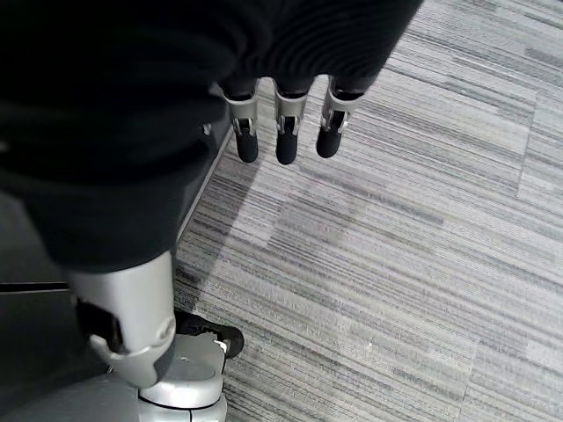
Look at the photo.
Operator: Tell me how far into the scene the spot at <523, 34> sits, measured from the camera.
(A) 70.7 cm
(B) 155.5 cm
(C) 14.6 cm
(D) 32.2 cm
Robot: (A)
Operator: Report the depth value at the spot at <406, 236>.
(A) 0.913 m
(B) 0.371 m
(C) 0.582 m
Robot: (C)
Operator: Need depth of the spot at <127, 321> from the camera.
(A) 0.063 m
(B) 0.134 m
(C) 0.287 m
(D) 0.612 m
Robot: (A)
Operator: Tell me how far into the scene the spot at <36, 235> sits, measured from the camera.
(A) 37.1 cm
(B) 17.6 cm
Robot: (B)
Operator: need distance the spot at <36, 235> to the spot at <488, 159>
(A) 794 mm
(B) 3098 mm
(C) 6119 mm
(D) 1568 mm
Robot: (A)
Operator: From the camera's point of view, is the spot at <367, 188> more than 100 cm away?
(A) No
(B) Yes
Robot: (A)
